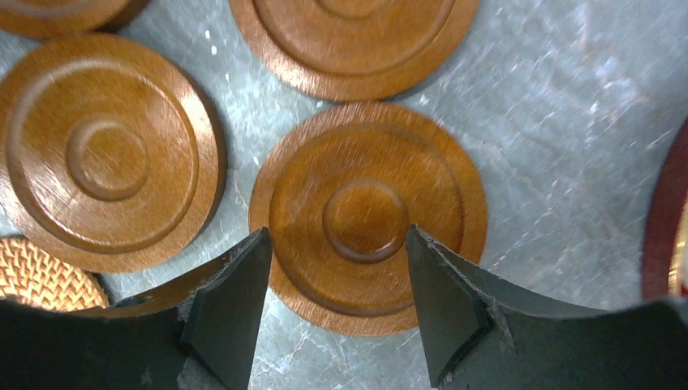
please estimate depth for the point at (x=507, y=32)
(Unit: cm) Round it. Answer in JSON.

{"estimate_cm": 16}

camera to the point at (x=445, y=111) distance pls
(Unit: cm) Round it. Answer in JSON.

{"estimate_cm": 16}

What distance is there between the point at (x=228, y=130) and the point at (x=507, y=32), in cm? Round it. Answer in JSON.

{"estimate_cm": 14}

